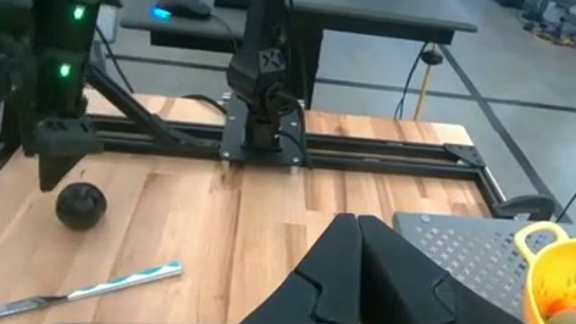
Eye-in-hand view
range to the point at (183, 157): 746 mm
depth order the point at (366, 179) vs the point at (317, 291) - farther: The point at (366, 179)
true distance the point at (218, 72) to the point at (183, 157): 2309 mm
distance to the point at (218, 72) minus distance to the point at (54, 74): 2507 mm
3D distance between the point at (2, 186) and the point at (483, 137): 2501 mm
